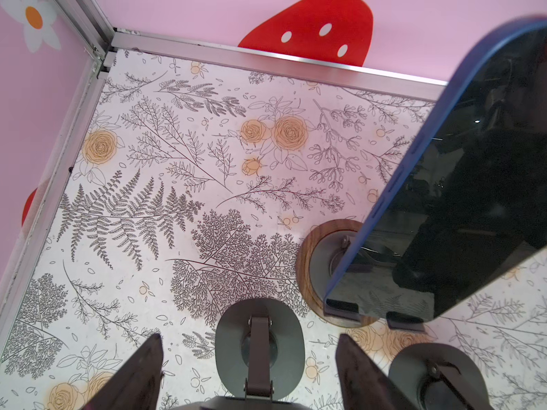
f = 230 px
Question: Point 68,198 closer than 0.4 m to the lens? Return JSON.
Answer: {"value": true}

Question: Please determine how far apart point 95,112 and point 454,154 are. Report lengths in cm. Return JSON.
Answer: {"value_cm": 33.3}

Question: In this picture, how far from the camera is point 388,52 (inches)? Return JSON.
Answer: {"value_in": 11.1}

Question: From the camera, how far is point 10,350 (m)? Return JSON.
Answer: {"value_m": 0.196}

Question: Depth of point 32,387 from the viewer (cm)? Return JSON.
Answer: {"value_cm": 19.0}

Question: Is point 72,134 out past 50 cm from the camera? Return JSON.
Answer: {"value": false}

